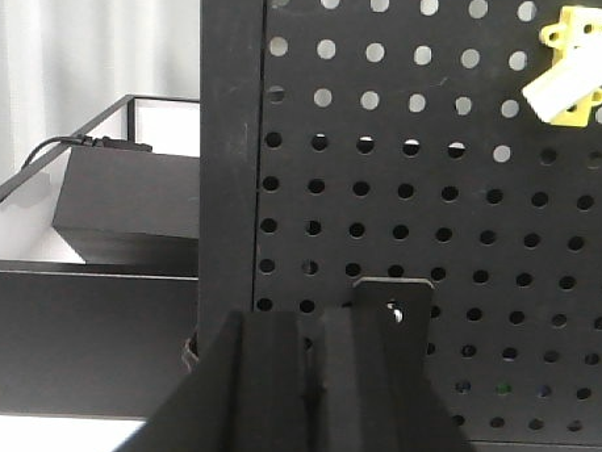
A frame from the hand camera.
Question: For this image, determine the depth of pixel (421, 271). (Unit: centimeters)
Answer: 23.8 cm

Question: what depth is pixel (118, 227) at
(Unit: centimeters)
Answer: 27.6 cm

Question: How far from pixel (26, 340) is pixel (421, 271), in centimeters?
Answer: 17.0 cm

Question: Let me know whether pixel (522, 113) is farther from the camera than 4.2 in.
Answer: yes

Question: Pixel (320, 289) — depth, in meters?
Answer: 0.240 m

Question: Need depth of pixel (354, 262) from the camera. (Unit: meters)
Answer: 0.236 m

